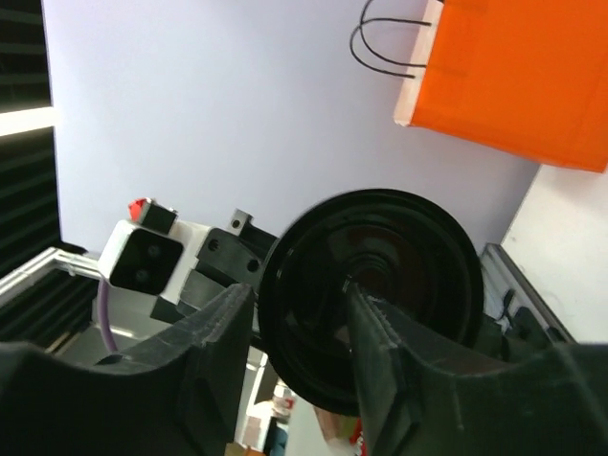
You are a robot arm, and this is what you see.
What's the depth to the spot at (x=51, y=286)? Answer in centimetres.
Roughly 324.3 cm from the viewpoint.

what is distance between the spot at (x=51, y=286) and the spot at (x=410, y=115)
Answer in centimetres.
roughly 367.9 cm

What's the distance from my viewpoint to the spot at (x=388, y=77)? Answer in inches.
It's about 25.2 in away.

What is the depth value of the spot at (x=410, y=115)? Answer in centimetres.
Its depth is about 48.4 cm.

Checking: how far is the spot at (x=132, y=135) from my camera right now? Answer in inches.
I'd say 28.5 in.

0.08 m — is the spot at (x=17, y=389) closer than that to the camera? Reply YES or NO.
YES

